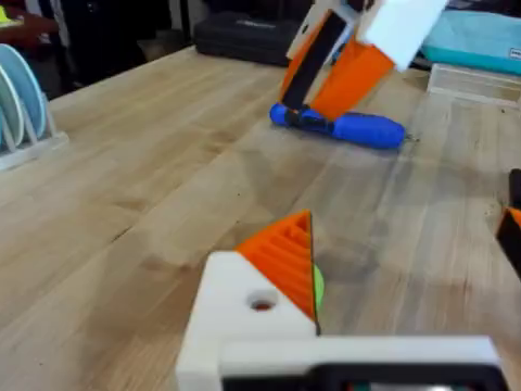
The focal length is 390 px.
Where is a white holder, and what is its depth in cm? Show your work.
Pixel: (482, 86)
Edges: (476, 101), (481, 70)
Apparent size = √((481 − 476)² + (101 − 70)²) = 31 px
Actual size ≈ 6.0 cm
Depth = focal length × actual size ÷ apparent size = 390 × 6.0 ÷ 31 = 75.5 cm
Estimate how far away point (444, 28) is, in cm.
77.2
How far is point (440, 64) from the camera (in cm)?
79.2
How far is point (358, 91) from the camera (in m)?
0.26
